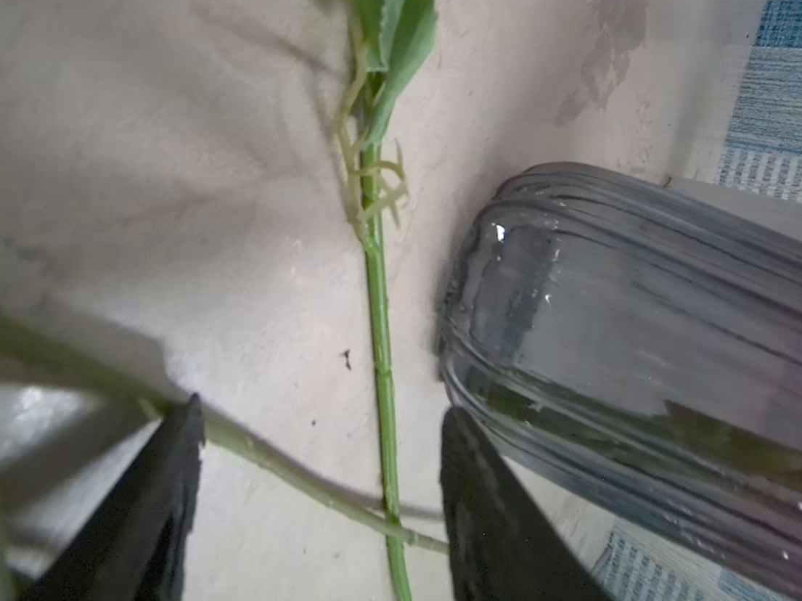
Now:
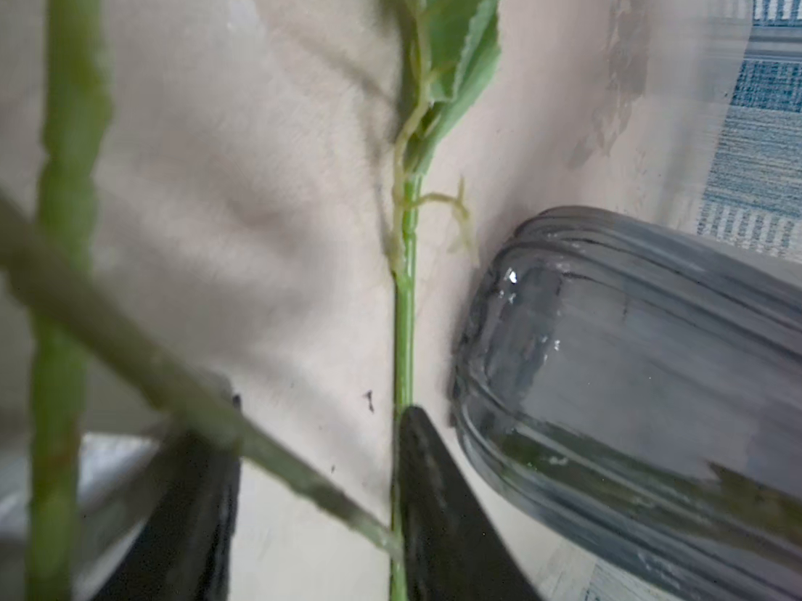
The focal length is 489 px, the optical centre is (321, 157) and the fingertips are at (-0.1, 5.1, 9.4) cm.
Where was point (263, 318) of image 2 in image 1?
[226, 286]
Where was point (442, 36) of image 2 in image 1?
[369, 8]
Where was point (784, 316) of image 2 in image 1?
[765, 264]
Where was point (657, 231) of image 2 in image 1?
[641, 184]
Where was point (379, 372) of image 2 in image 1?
[355, 333]
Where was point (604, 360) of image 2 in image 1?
[583, 312]
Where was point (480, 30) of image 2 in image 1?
[399, 0]
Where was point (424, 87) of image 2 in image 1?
[361, 58]
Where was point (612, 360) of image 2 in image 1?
[590, 312]
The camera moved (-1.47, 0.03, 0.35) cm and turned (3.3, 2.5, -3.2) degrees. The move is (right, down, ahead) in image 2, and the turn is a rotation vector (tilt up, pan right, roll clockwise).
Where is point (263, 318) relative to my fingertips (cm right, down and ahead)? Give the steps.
In image 1: (226, 286)
Lens distortion: small
Corrected for the turn = (226, 286) rotated by (-3.3, -2.5, 3.2) degrees = (194, 312)
Disparity in x = 194 - 263 = -69 px
Pixels from centre = 194 - 321 = -127 px
Depth = (focal length * move right - pixels from centre * move ahead) / disparity = (489 * (-1.47) - (-127) * 0.35) / (-69) = (-718.83 - (-44.45)) / (-69) = -674.38 / (-69) = 9.8 cm
Right of the camera ≈ -1.2 cm
Down from the camera ≈ 3.0 cm
Offset = (right, down, depth) - fingertips = (-1.2, 3.0, 9.8) - (-0.1, 5.1, 9.4) = (-1.1, -2.1, 0.4) cm
If I closed now, would that point be between the fingertips? maybe
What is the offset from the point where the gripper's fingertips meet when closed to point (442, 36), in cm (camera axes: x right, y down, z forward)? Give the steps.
In image 1: (369, 8)
Lens distortion: small
Corrected for the turn = (369, 8) rotated by (-3.3, -2.5, 3.2) degrees = (354, 41)
Disparity in x = 354 - 442 = -88 px
Pixels from centre = 354 - 321 = 33 px
Depth = (focal length * move right - pixels from centre * move ahead) / disparity = (489 * (-1.47) - 33 * 0.35) / (-88) = (-718.83 - 11.55) / (-88) = -730.38 / (-88) = 8.3 cm
Right of the camera ≈ 2.1 cm
Down from the camera ≈ -1.9 cm
Offset = (right, down, depth) - fingertips = (2.1, -1.9, 8.3) - (-0.1, 5.1, 9.4) = (2.2, -7.0, -1.1) cm
If I closed now, would that point be between the fingertips? no
